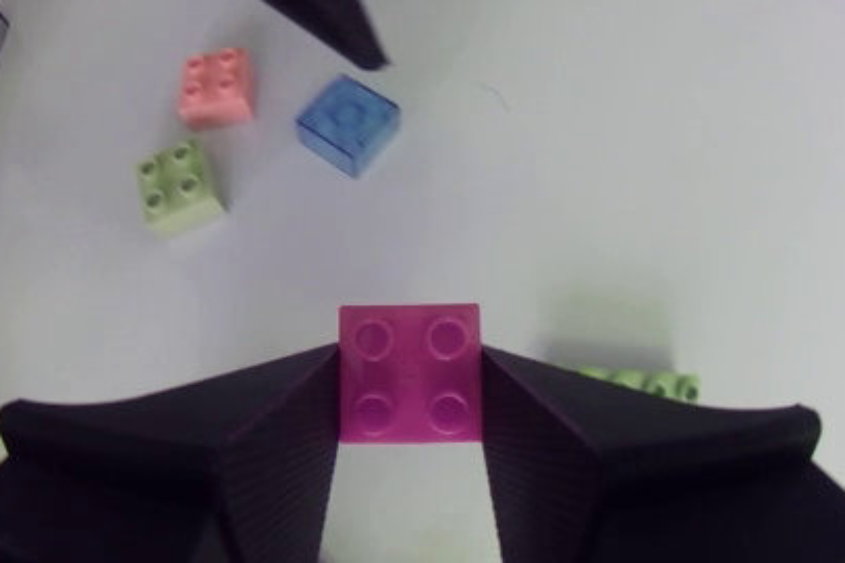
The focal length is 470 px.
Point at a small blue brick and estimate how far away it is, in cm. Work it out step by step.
Pixel: (349, 119)
Edges: (324, 158), (370, 89)
Apparent span = sqrt((370 - 324)^2 + (158 - 89)^2) = 83 px
Actual span ≈ 3.5 cm
Depth = focal length * actual span / apparent span = 470 * 3.5 / 83 = 19.8 cm
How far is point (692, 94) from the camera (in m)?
0.228
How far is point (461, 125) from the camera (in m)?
0.209
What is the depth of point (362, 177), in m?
0.198
